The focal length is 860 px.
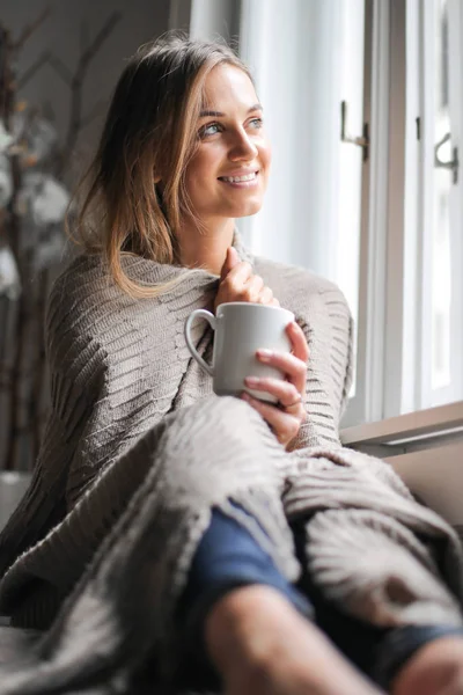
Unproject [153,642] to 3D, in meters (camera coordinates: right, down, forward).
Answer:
(-0.06, 0.21, 0.62)

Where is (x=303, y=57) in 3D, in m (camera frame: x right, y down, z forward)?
(0.14, -0.58, 1.72)

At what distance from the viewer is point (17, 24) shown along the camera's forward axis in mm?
2645

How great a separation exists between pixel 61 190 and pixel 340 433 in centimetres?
152

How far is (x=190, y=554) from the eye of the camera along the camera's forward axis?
0.60 meters

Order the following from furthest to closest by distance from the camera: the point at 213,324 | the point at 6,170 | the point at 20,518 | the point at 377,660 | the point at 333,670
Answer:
the point at 6,170 → the point at 20,518 → the point at 213,324 → the point at 377,660 → the point at 333,670

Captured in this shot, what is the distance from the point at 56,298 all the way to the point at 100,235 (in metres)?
0.12

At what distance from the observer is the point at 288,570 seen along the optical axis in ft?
2.11

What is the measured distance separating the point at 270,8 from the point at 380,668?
56.5 inches

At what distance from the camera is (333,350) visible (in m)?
1.24

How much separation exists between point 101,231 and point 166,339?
0.25 metres

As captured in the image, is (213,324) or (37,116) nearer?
(213,324)

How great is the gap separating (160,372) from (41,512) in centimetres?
25

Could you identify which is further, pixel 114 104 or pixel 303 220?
pixel 303 220

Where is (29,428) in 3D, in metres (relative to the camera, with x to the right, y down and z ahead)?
(-0.57, 0.23, 2.45)

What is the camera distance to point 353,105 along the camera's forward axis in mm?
1572

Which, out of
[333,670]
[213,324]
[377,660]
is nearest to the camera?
[333,670]

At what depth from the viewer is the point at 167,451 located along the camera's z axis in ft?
2.29

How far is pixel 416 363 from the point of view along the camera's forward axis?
1327 mm

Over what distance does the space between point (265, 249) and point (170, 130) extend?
0.49 meters

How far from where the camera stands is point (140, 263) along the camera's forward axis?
1.19 metres

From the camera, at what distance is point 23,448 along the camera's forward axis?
2547 millimetres

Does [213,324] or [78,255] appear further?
[78,255]
